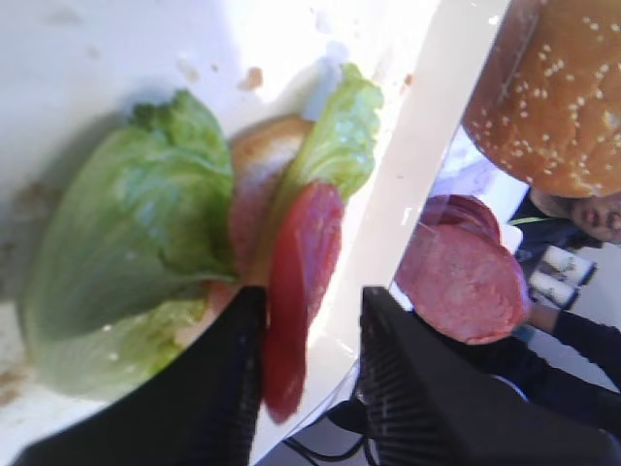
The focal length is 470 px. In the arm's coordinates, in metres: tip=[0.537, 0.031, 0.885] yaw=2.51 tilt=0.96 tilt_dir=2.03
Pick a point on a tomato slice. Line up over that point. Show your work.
Tomato slice: pixel (299, 292)
Spot straight below the gripper: (230, 263)
Gap right in the picture ≈ -0.004 m
Gap up in the picture ≈ 0.013 m (as if seen from straight overhead; perspective puts the point's pixel below the landing spot)
Picture right, in the arm's axes = (cos(yaw), sin(yaw)) = (cos(2.51), sin(2.51)) = (-0.807, 0.590)
Picture up, in the arm's axes = (-sin(yaw), cos(yaw)) = (-0.590, -0.807)
Move = gap right × picture right + gap up × picture up = -0.004 × (-0.807, 0.590) + 0.013 × (-0.590, -0.807) = (-0.004, -0.013) m
New position = tip + move = (0.537, 0.031) + (-0.004, -0.013) = (0.533, 0.018) m
Length of the move = √((-0.004)² + (-0.013)²) = 0.014 m
Lined up to begin with (within 0.02 m)? 0.014 < 0.02, so yes
